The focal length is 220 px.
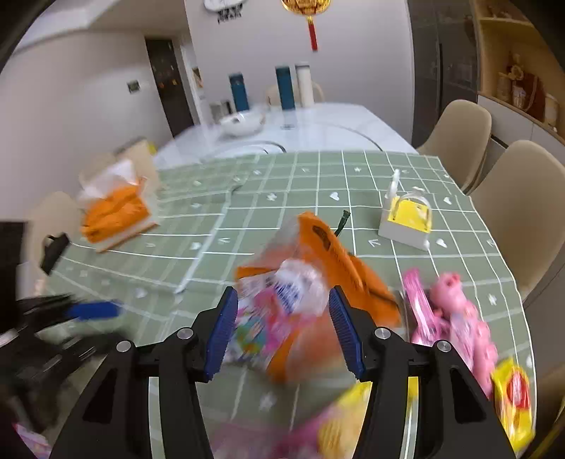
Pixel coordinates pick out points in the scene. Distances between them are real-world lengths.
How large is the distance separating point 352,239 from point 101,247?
0.438 meters

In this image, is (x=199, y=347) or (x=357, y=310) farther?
(x=357, y=310)

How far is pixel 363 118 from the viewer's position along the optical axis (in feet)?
2.179

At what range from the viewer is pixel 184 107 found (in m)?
3.034

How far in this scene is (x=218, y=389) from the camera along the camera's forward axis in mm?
156

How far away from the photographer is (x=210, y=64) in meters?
1.356

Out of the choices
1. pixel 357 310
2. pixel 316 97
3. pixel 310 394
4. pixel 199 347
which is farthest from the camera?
pixel 316 97

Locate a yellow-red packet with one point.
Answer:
[513,399]

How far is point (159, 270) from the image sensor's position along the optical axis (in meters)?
0.267

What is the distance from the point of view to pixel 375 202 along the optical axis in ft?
1.009

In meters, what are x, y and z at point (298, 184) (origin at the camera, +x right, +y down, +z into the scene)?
(0.027, -0.090, 0.367)

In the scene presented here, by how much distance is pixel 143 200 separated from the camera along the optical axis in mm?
316

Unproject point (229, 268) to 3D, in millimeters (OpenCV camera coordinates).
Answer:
(-64, 38, 256)

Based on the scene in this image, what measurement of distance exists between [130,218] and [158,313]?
189mm

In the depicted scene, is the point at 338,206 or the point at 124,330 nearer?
the point at 124,330

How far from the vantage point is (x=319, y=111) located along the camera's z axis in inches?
31.05

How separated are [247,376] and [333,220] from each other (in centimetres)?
21.8

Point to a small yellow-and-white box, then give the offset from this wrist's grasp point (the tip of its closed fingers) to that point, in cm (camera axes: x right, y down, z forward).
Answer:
(407, 220), offset (14.9, -5.7, 10.3)

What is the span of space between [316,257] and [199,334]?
0.383ft
